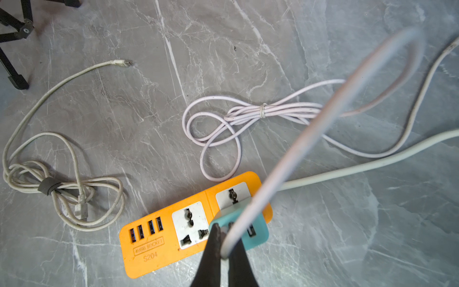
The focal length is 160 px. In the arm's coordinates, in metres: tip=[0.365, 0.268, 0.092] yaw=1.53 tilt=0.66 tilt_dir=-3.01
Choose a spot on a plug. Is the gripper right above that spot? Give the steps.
Plug: pixel (227, 216)
Spot straight below the gripper: (229, 220)
Error right in the picture: about -0.001 m
Error up in the picture: about 0.002 m
Picture right, in the arm's axes = (cos(yaw), sin(yaw)) = (cos(1.53), sin(1.53)) = (0.041, 0.999)
Picture up, in the arm's axes = (-sin(yaw), cos(yaw)) = (-0.999, 0.041)
Move = error right * picture right + error up * picture up = -0.001 * (0.041, 0.999) + 0.002 * (-0.999, 0.041) = (-0.002, -0.001) m
Target = tip + move = (0.365, 0.268) + (-0.002, -0.001) = (0.363, 0.267) m
Length of the move = sqrt((-0.002)^2 + (-0.001)^2) = 0.002 m
Lined up (within 0.02 m)? 0.002 < 0.02, so yes
